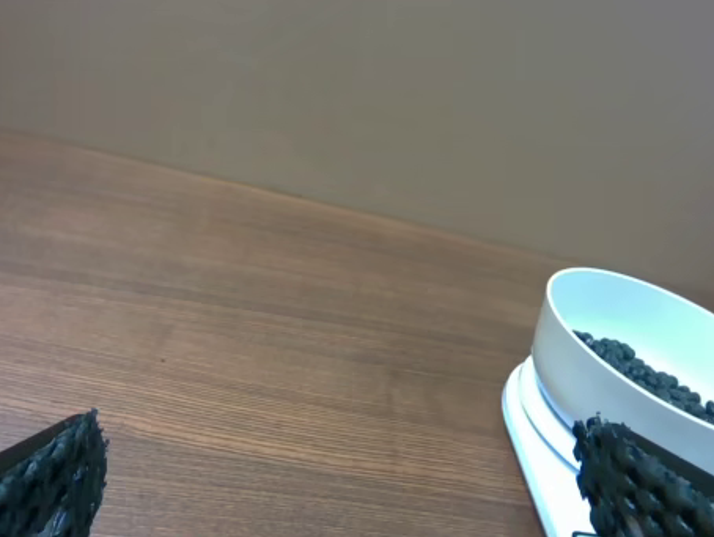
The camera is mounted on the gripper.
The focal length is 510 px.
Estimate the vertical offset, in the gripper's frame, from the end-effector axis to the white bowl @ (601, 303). down by 12.9 cm
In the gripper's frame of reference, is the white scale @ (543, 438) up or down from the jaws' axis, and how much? down by 16.7 cm
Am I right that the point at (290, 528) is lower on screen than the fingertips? yep
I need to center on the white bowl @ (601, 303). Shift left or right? right
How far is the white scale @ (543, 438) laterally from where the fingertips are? right by 12.0 cm
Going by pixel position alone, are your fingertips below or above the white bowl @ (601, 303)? below
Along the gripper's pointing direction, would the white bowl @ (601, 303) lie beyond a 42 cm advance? nope
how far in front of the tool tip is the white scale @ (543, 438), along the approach 16.9 cm
